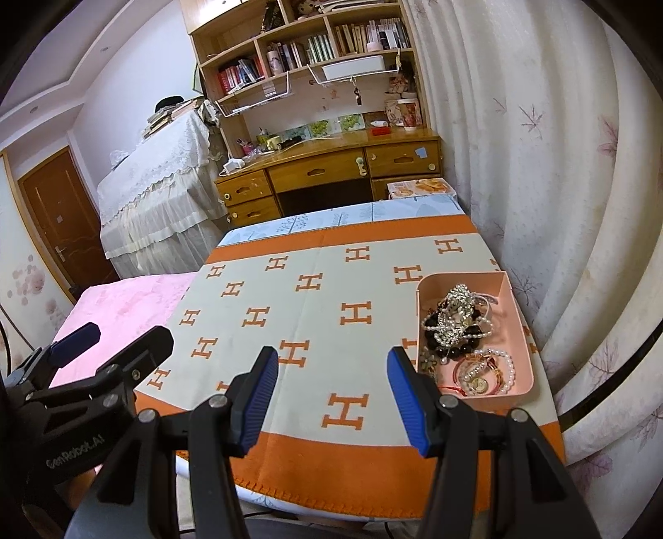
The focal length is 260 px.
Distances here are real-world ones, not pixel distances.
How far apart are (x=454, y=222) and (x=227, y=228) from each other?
1.356 meters

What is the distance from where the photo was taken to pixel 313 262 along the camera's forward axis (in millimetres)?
497

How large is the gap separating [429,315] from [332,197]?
3.399 feet

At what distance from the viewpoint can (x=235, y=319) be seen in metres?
0.428

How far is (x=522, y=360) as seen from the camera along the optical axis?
0.694 feet

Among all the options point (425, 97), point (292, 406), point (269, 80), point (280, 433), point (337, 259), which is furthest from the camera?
point (269, 80)

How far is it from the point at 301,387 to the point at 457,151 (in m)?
0.977

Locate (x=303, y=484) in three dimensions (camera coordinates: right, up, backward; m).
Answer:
(-0.031, -0.210, -0.206)

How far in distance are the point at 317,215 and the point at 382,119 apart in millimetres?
1123

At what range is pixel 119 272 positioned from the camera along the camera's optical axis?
180.3 centimetres

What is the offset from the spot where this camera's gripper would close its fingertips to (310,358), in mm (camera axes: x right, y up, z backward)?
(-30, -61, -204)

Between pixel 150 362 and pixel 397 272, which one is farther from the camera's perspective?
pixel 397 272

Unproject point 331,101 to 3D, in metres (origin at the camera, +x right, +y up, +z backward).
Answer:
(-0.006, 1.157, -1.289)

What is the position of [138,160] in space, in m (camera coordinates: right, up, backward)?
(-1.412, 0.912, -1.277)

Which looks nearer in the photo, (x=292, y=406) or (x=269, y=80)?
(x=292, y=406)

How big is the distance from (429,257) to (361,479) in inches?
14.15

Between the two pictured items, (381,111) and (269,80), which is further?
(381,111)

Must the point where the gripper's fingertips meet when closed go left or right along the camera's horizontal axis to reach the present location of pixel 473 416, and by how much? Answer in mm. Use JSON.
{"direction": "right", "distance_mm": 46}

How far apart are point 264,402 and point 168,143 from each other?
1.763 m

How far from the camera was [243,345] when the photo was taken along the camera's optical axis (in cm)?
37.8

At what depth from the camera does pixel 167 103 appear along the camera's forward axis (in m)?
1.105

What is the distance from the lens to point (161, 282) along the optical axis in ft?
2.955

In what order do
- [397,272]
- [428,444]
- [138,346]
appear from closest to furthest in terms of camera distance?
[428,444], [138,346], [397,272]

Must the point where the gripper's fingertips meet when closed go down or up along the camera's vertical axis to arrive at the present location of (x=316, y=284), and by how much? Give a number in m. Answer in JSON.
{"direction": "up", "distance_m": 0.039}

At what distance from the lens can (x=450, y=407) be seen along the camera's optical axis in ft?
0.238

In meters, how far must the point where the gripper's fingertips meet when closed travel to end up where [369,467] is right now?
0.173

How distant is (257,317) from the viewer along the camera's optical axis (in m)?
0.418
